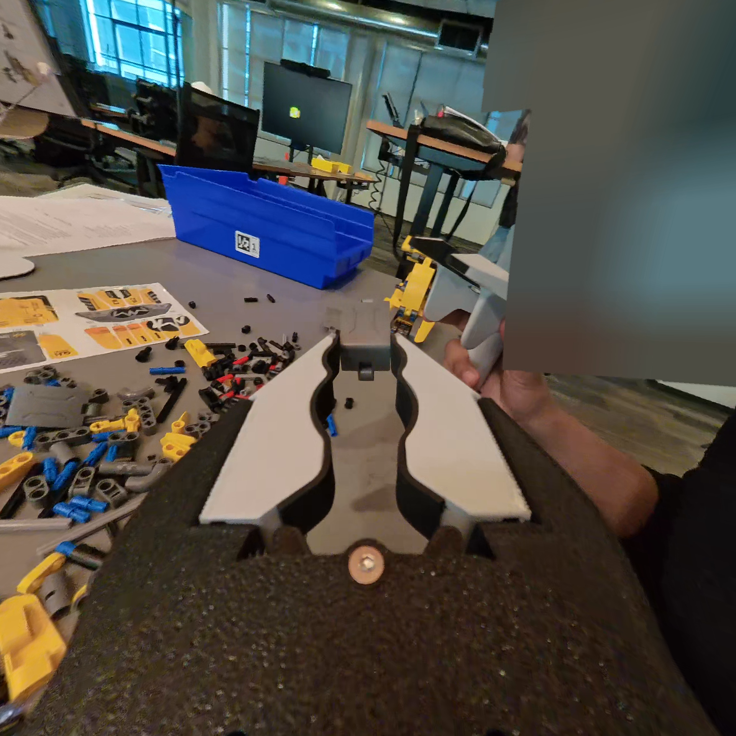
The camera sees the grey table seen at [239, 275] at a depth of 452 millimetres.
Comparing the blue bin seen at [278, 227] with pixel [337, 168], the nearer to the camera is the blue bin seen at [278, 227].
Between pixel [711, 523] and pixel [325, 80], the one closer to the camera is pixel [711, 523].
Pixel [699, 413] sits 2283 millimetres from the camera.
In this image, the depth of pixel [57, 601] is roughly 123 millimetres.
The camera is separated from pixel [616, 434] by 1764 millimetres.
The segment joining the blue bin seen at [278, 227] and the grey table seen at [239, 275] has a length of 90 millimetres.
The camera is separated from pixel [698, 601] by 184 millimetres.
